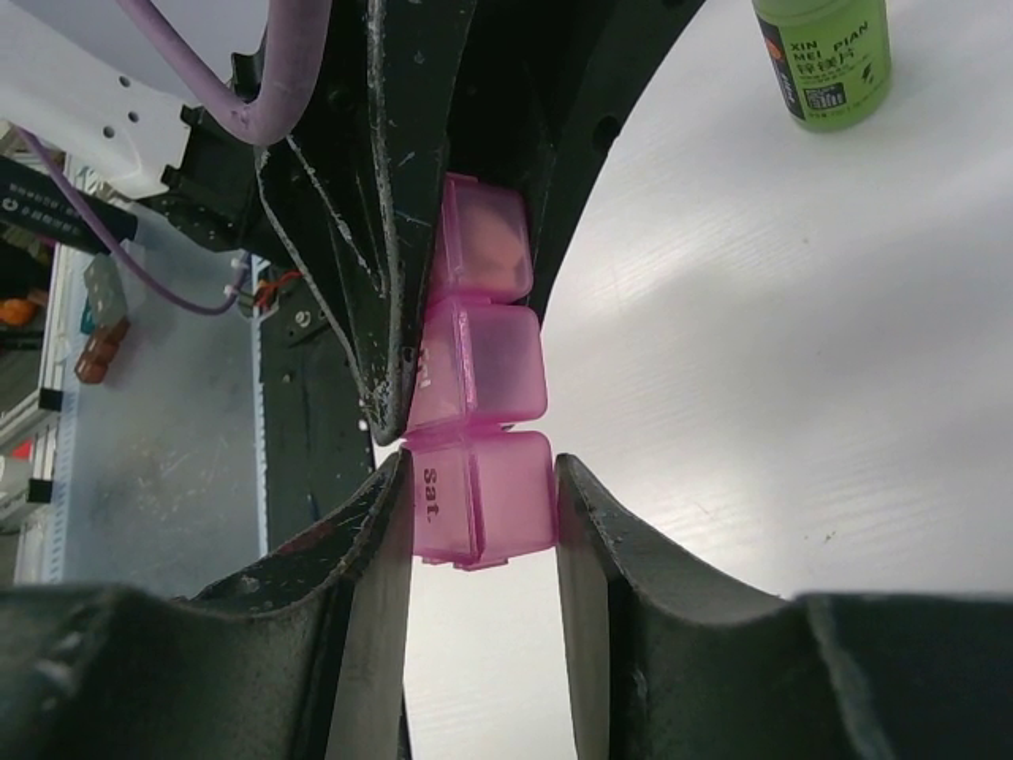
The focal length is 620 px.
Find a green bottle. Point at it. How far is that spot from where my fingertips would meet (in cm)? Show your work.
Where the fingertips would meet: pixel (490, 469), depth ≈ 14.9 cm
Green bottle: pixel (828, 46), depth ≈ 26.9 cm
Forward = object depth - fingertip depth = 26.9 - 14.9 = 12.0 cm
Right of the fingertips ≈ 14.5 cm
Down from the fingertips ≈ -16.9 cm
Total distance = √(forward² + right² + down²) = √(12.0² + 14.5² + (-16.9)²) = 25.3 cm
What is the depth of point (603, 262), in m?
0.384
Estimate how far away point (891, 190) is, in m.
0.300
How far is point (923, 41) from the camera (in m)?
0.308
